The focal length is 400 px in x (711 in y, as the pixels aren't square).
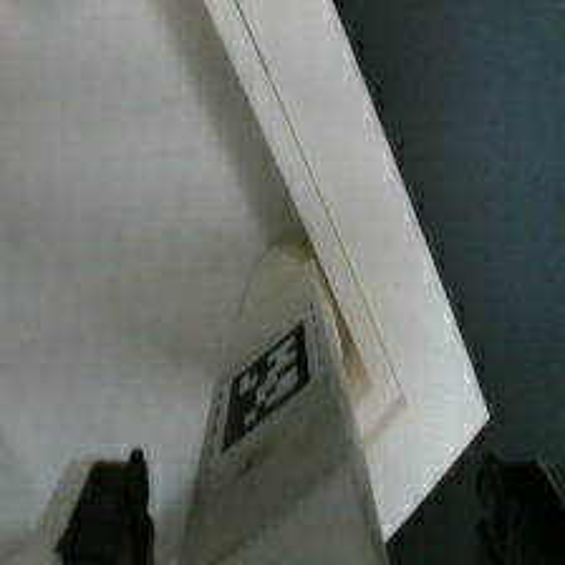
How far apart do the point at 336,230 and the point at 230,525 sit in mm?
65

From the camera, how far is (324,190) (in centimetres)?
11.7

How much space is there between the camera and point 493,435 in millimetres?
163

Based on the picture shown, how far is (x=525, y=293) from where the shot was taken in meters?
0.154

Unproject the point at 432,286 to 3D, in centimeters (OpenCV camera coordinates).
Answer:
(4.5, 0.1, 12.2)

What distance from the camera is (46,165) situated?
139 millimetres

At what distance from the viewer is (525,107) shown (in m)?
0.143

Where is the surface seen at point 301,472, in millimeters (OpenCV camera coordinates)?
(2, 18, 66)

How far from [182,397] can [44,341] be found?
52 mm

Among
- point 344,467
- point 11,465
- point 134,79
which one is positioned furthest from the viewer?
point 11,465

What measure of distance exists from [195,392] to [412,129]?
9.9 centimetres

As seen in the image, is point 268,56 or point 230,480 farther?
point 268,56

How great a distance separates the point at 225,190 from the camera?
14.4 centimetres

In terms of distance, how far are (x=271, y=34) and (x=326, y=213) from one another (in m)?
0.032

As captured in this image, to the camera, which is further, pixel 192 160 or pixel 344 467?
pixel 192 160

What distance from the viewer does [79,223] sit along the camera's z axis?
14.3 centimetres

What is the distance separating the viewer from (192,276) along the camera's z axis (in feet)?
0.487

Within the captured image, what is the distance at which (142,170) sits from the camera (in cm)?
14.1

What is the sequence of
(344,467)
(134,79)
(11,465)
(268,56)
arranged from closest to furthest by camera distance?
(344,467)
(268,56)
(134,79)
(11,465)

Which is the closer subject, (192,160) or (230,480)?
(230,480)

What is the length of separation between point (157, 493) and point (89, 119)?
3.36 inches

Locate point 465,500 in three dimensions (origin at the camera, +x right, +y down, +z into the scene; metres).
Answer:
(0.075, 0.053, 0.168)
